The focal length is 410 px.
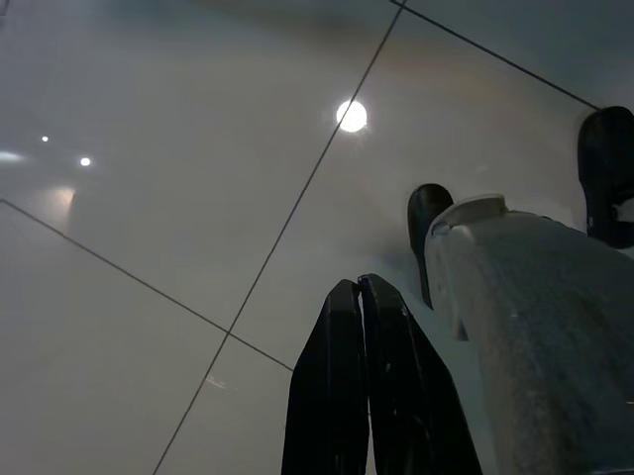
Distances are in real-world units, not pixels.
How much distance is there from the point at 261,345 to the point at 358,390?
0.659m

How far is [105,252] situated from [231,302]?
24.7 cm

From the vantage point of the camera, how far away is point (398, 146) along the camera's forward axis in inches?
24.13

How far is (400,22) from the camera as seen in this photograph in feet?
1.913

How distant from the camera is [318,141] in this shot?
2.051ft

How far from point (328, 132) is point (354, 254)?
0.197 meters

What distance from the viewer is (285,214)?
65.4cm

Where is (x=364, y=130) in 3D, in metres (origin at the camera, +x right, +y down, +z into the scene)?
(0.066, -0.162, 0.614)

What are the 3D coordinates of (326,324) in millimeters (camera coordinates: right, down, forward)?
(1, 18, 84)

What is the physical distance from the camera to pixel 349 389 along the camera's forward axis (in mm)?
71

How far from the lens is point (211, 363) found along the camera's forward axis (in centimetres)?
71.4

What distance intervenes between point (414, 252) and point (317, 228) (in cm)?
15.7

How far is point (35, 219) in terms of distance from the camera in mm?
737

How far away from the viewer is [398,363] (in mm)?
74

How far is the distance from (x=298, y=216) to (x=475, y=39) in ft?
1.203

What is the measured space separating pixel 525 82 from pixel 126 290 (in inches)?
28.73

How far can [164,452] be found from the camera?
2.483ft

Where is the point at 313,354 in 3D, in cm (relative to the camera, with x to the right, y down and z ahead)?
(-0.1, 2.3, 7.9)
